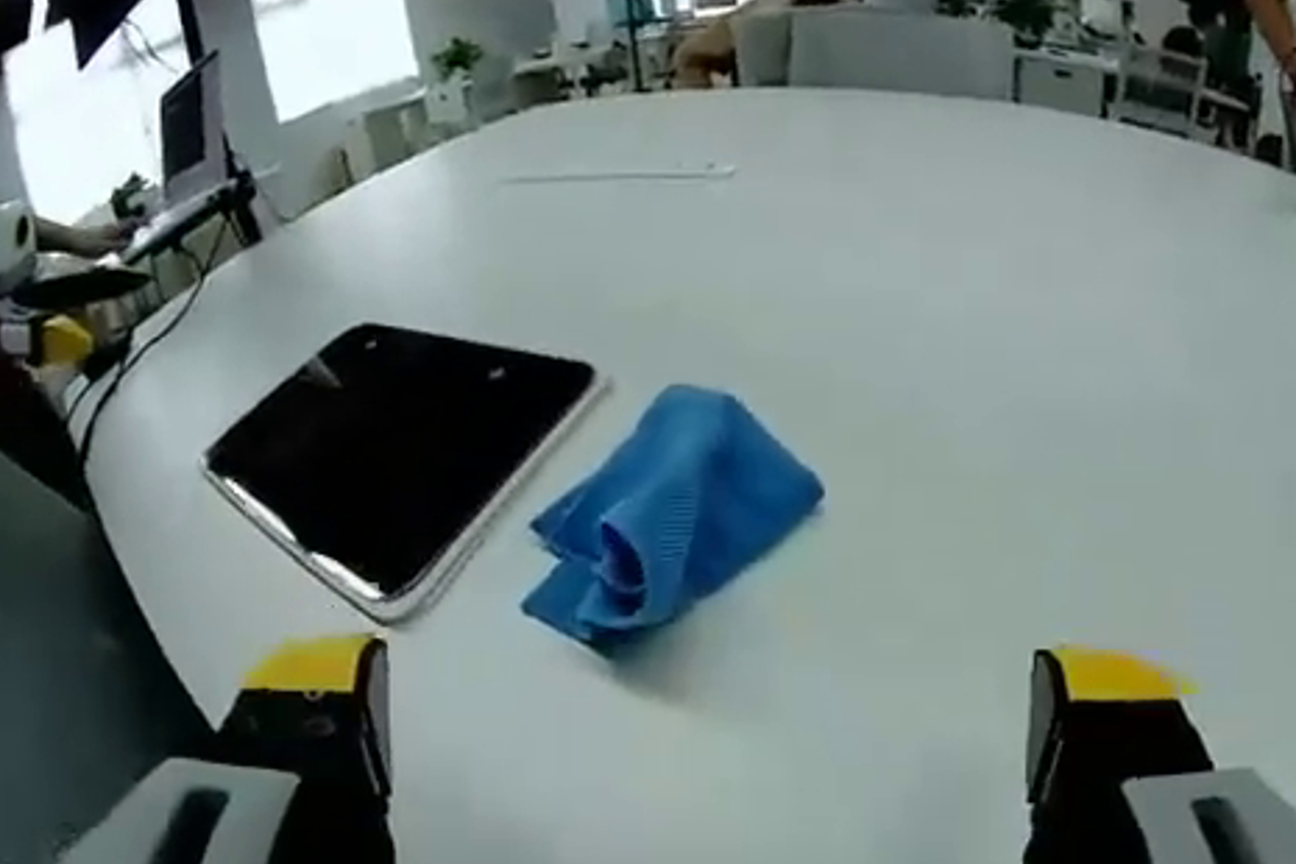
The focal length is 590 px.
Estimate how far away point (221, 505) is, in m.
0.24
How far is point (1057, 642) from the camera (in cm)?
14.7
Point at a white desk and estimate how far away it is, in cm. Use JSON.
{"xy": [1010, 355], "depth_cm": 26.7}
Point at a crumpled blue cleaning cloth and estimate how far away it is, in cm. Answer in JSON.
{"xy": [670, 514], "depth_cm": 16.7}
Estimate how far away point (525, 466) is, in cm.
23.6
